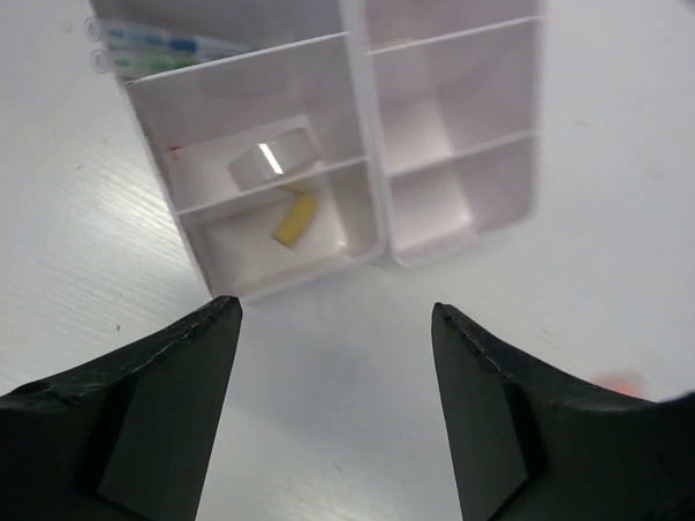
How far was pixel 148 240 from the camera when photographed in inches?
10.94

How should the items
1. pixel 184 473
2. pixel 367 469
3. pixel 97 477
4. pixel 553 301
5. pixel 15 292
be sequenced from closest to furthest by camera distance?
pixel 97 477 → pixel 184 473 → pixel 15 292 → pixel 367 469 → pixel 553 301

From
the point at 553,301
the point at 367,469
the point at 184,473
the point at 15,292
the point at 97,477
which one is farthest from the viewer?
the point at 553,301

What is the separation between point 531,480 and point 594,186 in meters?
0.345

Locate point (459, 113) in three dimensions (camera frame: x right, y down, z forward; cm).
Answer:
(7.3, -9.6, 29.4)

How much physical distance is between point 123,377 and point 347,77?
0.544 feet

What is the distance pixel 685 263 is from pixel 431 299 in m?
0.234

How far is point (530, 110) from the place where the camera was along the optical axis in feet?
0.775

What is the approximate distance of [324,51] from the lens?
0.645ft

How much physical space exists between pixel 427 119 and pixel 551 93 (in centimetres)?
11.0

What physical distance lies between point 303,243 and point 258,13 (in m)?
0.136

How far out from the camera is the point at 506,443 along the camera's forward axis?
0.077 metres

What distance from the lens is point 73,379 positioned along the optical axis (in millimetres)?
81

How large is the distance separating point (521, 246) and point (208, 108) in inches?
9.45

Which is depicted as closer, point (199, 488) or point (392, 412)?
point (199, 488)

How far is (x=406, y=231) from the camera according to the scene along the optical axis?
1.035 feet

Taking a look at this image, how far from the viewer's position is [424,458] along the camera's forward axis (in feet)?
1.057

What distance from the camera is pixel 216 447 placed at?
0.288 metres

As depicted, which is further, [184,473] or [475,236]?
[475,236]

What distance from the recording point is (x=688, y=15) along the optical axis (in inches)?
14.76

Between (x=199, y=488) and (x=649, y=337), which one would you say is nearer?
(x=199, y=488)

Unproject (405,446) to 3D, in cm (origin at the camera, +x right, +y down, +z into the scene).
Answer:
(4.1, 13.2, 31.8)

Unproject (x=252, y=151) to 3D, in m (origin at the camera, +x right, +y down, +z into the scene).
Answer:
(-0.052, -0.060, 0.249)
